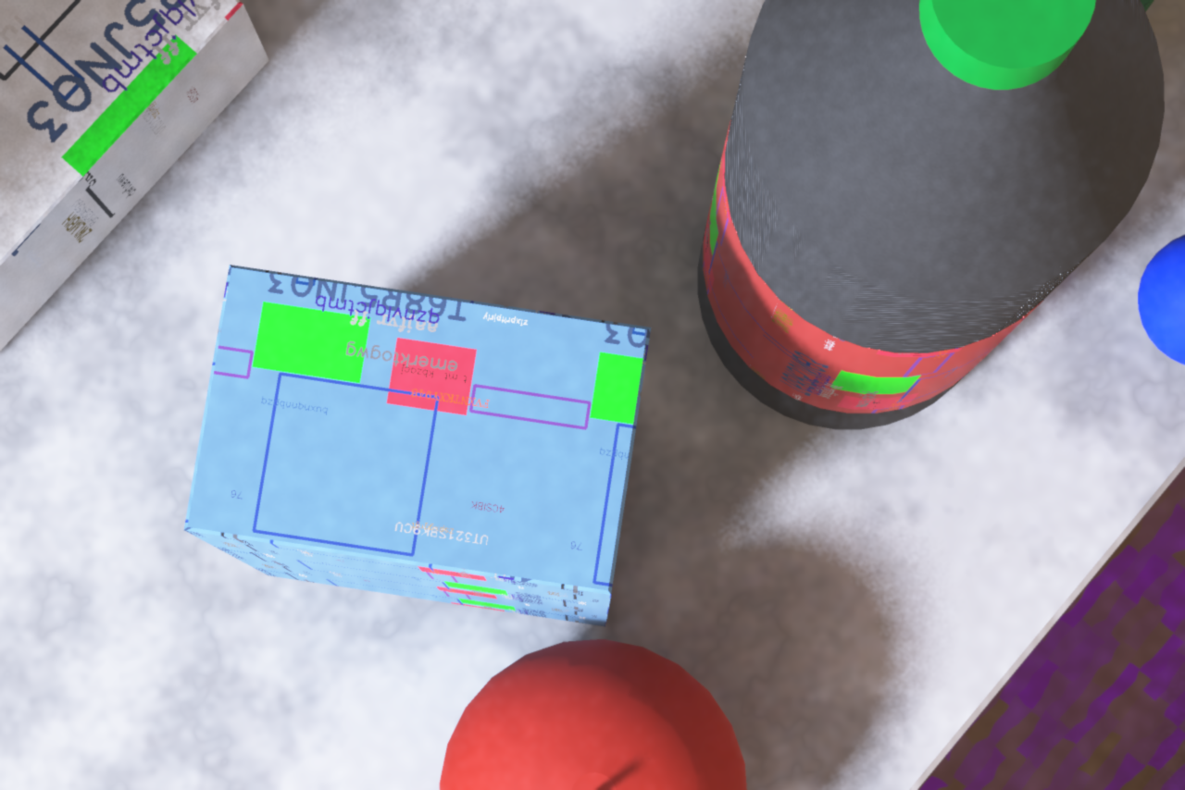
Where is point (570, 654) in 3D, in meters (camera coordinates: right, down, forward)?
(-0.006, 0.070, 0.724)

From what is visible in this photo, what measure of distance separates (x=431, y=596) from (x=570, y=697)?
0.212 ft

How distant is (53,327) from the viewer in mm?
792

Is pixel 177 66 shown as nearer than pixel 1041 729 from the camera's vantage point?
Yes

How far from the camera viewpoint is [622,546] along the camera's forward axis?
0.79 metres

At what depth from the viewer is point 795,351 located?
680 mm

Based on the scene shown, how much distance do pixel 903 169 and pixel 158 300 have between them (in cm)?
32.4

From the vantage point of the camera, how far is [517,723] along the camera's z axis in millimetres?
709

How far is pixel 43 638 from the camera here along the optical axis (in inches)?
30.74

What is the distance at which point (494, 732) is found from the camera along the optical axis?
71.2 cm

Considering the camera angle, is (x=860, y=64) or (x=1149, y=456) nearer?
(x=860, y=64)

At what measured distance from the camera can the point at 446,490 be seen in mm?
618

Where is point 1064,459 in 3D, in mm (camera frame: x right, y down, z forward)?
(137, 19, 788)

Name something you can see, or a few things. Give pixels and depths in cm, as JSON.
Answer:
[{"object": "box", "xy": [418, 444], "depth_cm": 61.9}]

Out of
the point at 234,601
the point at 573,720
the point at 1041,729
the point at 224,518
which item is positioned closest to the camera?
the point at 224,518

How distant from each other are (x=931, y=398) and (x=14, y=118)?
26.4 cm

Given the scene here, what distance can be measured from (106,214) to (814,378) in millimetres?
216

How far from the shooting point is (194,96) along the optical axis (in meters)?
0.77
